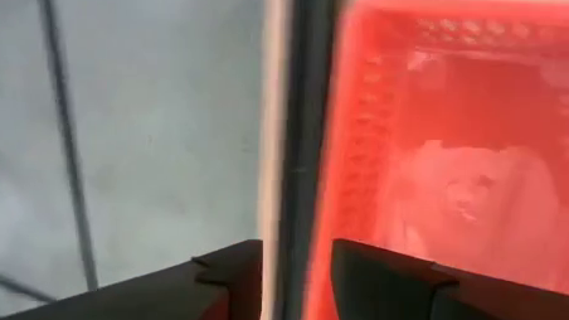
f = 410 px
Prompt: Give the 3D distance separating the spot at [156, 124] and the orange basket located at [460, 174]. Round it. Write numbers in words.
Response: Forty-four inches

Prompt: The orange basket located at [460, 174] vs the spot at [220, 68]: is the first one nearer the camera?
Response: Yes

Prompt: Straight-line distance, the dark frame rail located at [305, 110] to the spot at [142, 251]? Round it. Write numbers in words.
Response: Fifty-two inches

